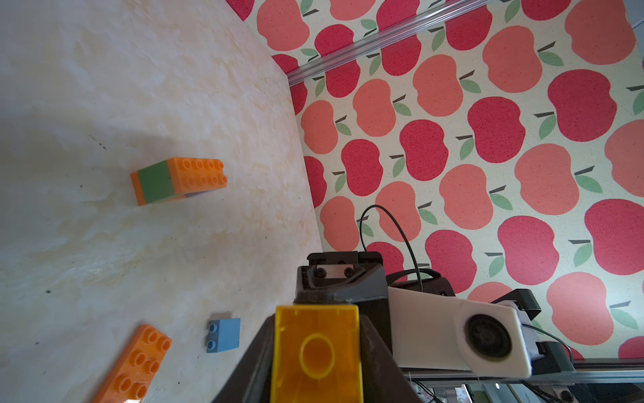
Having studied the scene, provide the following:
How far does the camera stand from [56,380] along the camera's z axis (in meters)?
0.150

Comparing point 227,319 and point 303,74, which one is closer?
point 227,319

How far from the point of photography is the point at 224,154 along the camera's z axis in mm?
369

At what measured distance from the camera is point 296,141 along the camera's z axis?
0.744 metres

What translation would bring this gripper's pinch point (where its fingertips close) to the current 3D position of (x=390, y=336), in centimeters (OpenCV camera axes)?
(5.2, 4.3, 6.6)

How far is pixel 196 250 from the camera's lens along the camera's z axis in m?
0.278

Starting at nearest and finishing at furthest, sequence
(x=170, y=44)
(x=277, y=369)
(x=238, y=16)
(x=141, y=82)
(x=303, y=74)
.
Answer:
(x=277, y=369)
(x=141, y=82)
(x=170, y=44)
(x=238, y=16)
(x=303, y=74)

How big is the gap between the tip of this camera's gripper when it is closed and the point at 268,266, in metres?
0.350

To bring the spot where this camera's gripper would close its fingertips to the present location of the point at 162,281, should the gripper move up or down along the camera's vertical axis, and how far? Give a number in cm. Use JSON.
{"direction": "down", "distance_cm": 3.0}

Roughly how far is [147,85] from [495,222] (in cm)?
85.5

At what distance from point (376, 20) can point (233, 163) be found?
65.3 cm

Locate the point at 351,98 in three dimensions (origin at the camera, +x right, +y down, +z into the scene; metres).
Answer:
(0.120, -0.330, 0.801)

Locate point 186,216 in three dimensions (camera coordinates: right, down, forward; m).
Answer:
(-0.160, 0.022, 0.275)

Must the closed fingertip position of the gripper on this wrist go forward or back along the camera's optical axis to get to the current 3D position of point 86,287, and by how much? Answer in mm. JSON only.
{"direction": "forward", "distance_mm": 79}

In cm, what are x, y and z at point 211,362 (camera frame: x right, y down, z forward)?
(-12.5, 18.2, 26.5)

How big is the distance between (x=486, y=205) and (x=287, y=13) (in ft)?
2.515

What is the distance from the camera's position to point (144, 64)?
10.38 inches

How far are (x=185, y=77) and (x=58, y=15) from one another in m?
0.133

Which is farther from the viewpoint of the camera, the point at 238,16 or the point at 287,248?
the point at 238,16

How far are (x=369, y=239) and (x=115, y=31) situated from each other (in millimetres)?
733

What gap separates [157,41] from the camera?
289 millimetres

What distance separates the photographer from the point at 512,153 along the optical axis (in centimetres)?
65.7

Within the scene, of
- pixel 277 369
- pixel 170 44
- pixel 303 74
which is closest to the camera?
pixel 277 369

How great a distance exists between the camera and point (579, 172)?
61.0cm

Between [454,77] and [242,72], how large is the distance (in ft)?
2.096

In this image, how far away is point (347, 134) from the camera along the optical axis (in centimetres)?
80.3

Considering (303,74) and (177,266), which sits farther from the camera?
(303,74)
